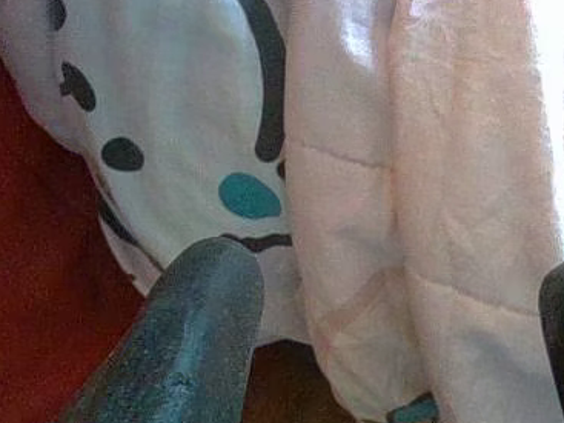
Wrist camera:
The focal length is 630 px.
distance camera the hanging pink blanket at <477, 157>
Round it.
approx. 20 cm

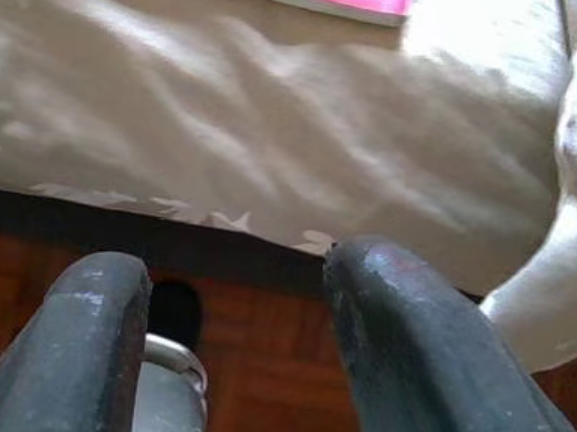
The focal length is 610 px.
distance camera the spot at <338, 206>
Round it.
approx. 28 cm

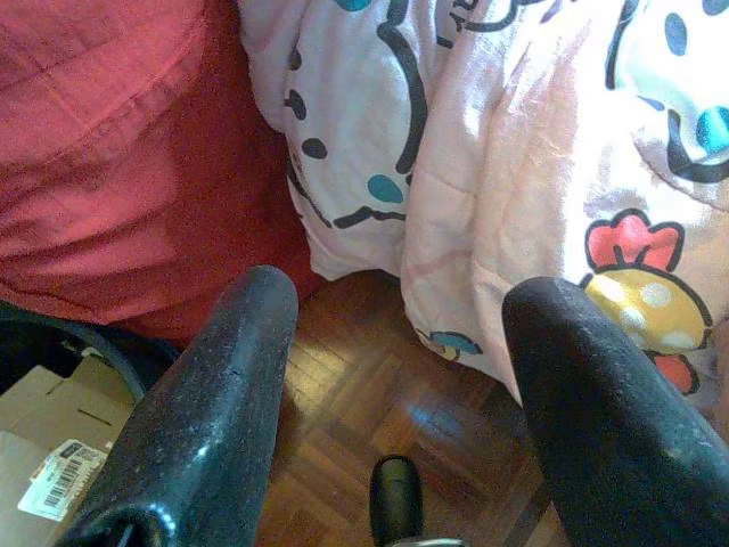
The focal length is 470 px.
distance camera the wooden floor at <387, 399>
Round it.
approx. 67 cm

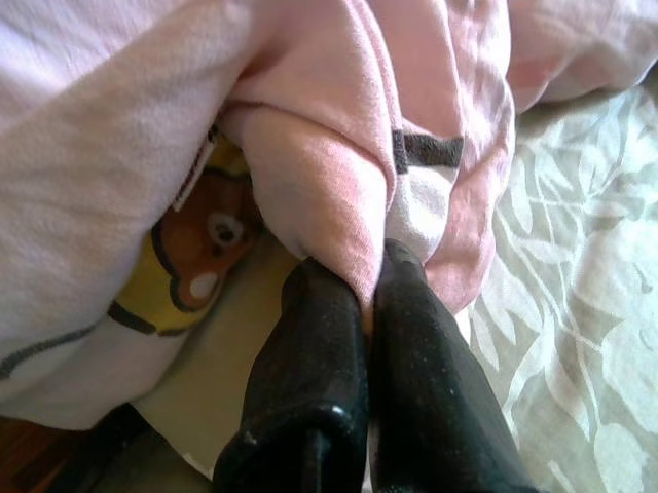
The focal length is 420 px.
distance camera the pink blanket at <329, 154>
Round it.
approx. 8 cm

